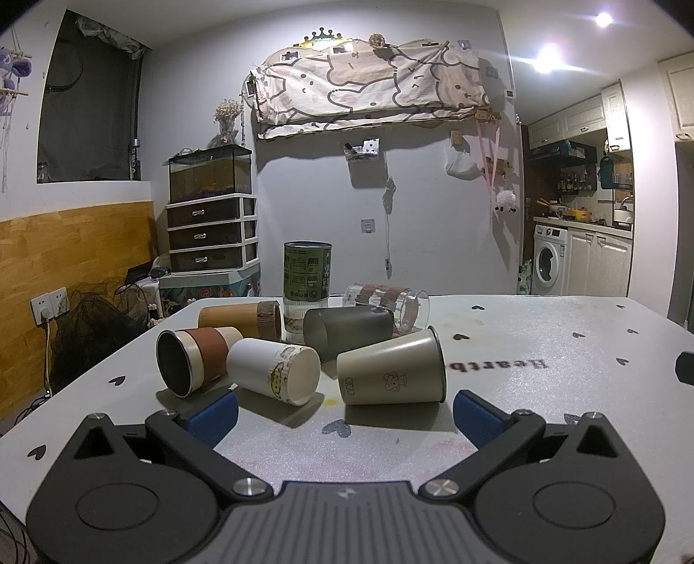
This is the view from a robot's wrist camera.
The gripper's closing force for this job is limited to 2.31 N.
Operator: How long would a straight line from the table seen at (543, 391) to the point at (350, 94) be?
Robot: Around 124.0 cm.
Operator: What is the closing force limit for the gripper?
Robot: 2.31 N
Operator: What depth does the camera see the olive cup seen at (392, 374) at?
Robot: About 30.2 cm.
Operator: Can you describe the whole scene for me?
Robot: A gripper with blue pads is facing a white table decorated with small dark hearts, where a group of cups and similar containers sits, most of them lying on their sides. Behind the table is a pale wall with a patterned cloth cover high up, and a set of drawers with a glass tank on top stands to the left. A kitchen area with white cabinets can be seen on the right.
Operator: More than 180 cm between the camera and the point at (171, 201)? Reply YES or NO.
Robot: NO
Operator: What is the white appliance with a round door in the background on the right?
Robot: It is a front-loading washing machine.
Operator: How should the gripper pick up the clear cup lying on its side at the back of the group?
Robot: Move the cups in front of it out of the way first, then grip it gently around its sides so it doesn't crack or roll.
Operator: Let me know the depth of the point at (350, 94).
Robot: 116.3 cm or so.
